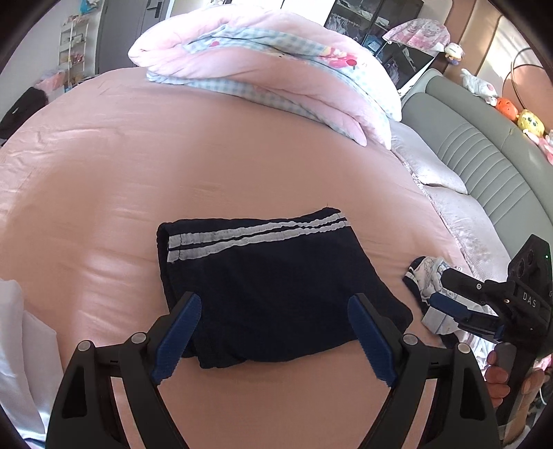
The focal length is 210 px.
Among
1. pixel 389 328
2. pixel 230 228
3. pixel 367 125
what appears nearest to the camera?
pixel 389 328

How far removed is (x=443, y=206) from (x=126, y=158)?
85.1 centimetres

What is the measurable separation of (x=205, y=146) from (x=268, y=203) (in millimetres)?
171

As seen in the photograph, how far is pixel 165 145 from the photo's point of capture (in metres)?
0.32

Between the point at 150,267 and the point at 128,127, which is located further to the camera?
the point at 128,127

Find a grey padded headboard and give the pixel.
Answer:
(484, 155)

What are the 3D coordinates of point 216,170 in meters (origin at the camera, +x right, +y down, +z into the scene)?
(-0.091, -0.102, 0.318)

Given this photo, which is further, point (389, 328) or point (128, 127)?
point (128, 127)

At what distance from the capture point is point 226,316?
0.17 m

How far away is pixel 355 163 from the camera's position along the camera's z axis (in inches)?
19.86

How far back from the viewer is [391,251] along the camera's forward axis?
0.33 meters

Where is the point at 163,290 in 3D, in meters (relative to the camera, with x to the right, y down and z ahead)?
(-0.109, 0.055, 0.186)

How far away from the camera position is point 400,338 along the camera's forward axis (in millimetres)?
67

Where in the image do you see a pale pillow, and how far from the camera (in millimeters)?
[432,166], 667 millimeters

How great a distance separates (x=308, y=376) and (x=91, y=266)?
0.25m

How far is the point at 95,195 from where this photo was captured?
0.711 feet

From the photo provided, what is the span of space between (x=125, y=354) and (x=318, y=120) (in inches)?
27.95

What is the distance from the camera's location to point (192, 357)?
15.8cm

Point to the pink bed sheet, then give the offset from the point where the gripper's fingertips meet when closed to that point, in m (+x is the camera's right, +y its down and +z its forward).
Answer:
(173, 166), offset (-0.157, -0.143, 0.166)

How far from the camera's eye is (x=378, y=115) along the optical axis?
0.52 metres
